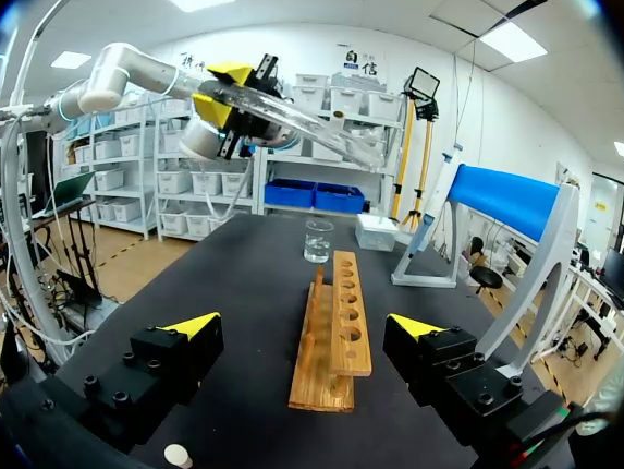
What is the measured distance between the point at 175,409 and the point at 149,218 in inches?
110.79

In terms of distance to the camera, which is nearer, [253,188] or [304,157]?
[304,157]

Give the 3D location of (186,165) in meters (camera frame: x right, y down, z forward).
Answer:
(-1.485, -0.831, 2.362)

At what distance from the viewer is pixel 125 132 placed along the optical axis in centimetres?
216.0

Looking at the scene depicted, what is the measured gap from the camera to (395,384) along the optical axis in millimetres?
224

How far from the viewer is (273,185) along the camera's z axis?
6.867 feet

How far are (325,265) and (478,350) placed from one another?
14.78 inches

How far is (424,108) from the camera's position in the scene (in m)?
1.704

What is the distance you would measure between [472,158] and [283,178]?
228.5 centimetres

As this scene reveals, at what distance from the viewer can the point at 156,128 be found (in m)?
1.775

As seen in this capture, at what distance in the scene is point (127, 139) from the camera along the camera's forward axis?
1.778 m

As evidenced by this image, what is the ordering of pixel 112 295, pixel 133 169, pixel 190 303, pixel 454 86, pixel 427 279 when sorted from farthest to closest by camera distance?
pixel 133 169 → pixel 454 86 → pixel 112 295 → pixel 427 279 → pixel 190 303

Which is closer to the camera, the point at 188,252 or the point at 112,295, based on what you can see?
the point at 188,252

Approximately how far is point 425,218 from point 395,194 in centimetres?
150.3

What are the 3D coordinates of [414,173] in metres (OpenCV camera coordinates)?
(1.120, -0.660, 2.277)

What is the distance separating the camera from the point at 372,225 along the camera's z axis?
2.054ft

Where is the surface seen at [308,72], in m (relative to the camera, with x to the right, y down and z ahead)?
(-0.022, -1.724, 2.012)

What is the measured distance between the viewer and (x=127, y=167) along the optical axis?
235.6 cm

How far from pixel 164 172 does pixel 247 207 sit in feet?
3.137

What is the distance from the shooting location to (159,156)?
1871 millimetres

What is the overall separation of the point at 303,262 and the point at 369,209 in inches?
65.10

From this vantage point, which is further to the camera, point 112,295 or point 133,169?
point 133,169

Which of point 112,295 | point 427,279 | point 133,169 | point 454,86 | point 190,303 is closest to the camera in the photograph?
point 190,303
